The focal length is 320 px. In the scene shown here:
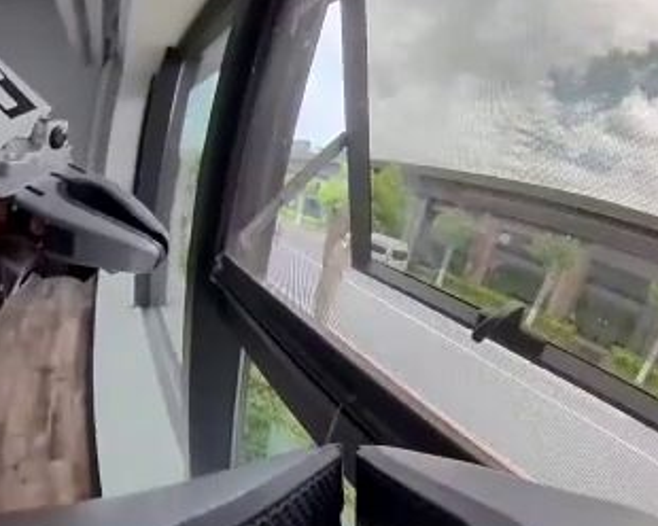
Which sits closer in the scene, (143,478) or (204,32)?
(143,478)

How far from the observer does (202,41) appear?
1.328m

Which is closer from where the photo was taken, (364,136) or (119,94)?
(364,136)

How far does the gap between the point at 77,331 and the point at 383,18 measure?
2.200 meters

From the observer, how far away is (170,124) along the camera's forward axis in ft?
5.947

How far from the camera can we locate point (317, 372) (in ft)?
1.077

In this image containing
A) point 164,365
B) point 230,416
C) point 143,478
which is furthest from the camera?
point 164,365

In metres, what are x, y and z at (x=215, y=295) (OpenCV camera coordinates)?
(-0.219, 0.062, 0.598)

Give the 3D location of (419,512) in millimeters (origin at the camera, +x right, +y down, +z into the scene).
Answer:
(21, 59, 61)

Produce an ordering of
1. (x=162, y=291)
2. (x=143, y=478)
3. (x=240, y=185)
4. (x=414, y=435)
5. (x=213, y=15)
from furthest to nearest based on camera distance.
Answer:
(x=162, y=291), (x=213, y=15), (x=143, y=478), (x=240, y=185), (x=414, y=435)

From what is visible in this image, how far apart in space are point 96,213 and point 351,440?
27.7 cm

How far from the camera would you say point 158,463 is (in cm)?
95.9

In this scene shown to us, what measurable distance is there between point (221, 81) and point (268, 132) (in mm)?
127

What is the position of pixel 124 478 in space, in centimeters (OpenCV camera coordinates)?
(-71.8, 72.3, 85.7)

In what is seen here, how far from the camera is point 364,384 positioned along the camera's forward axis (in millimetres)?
275

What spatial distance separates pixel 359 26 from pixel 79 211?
0.614m

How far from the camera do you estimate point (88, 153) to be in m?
2.535

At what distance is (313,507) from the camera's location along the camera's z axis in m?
0.079

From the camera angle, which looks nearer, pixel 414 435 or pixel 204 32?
pixel 414 435

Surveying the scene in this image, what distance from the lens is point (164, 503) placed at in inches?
2.16

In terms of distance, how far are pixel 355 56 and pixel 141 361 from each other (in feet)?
5.435

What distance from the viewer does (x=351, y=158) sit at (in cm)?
63.7

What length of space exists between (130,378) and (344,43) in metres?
1.602
